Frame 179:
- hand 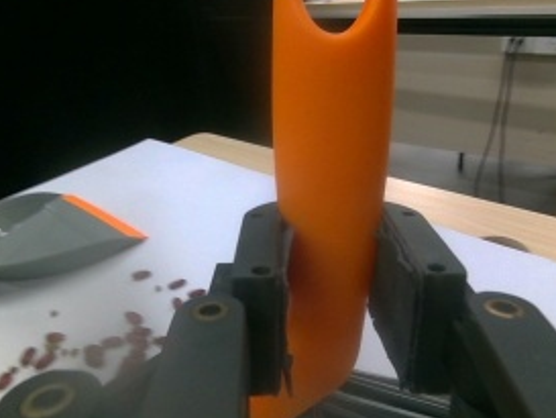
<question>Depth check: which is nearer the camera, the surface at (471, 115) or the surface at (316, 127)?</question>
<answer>the surface at (316, 127)</answer>
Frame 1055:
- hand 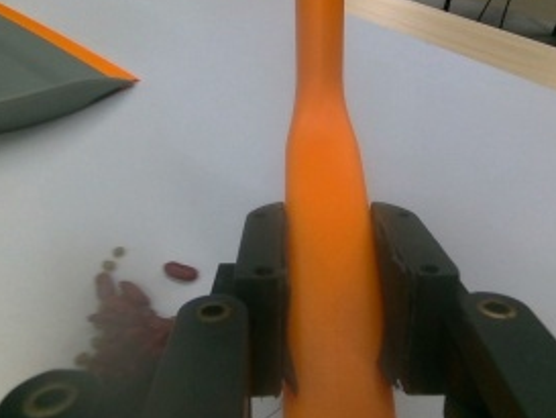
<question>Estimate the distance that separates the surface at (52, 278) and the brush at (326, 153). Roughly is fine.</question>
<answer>roughly 17 centimetres</answer>
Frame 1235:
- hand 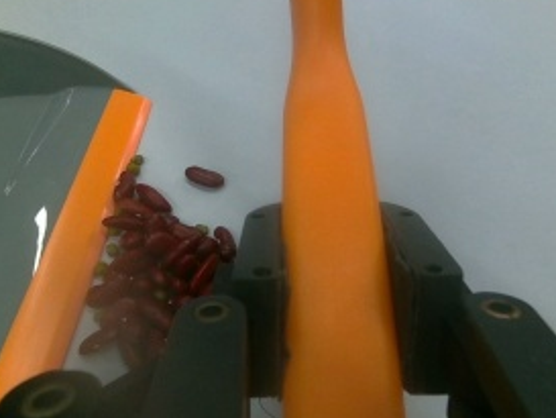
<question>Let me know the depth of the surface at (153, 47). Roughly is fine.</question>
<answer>roughly 23 centimetres</answer>
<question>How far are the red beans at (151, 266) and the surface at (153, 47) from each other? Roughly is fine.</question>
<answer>roughly 13 centimetres</answer>
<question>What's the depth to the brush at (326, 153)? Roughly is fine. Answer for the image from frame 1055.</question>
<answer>roughly 9 centimetres</answer>
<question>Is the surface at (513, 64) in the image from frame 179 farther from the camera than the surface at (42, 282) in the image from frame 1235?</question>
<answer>yes</answer>
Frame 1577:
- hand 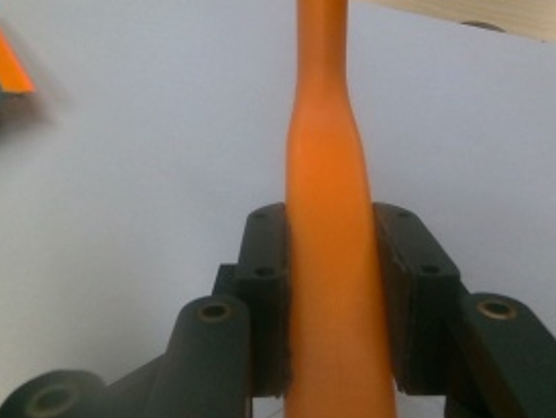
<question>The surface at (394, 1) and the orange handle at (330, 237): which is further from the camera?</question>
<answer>the surface at (394, 1)</answer>
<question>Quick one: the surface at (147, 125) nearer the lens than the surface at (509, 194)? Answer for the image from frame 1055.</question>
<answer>no</answer>
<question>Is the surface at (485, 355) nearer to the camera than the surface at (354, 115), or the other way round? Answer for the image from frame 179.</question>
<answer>the surface at (485, 355)</answer>
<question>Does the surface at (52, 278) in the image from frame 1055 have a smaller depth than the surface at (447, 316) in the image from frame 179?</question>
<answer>no</answer>
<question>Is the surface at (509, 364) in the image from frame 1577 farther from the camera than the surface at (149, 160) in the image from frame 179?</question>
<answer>no</answer>
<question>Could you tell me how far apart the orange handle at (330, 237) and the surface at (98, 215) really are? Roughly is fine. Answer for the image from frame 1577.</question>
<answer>roughly 19 centimetres</answer>
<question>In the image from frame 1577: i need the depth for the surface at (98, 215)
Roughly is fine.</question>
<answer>roughly 25 centimetres</answer>
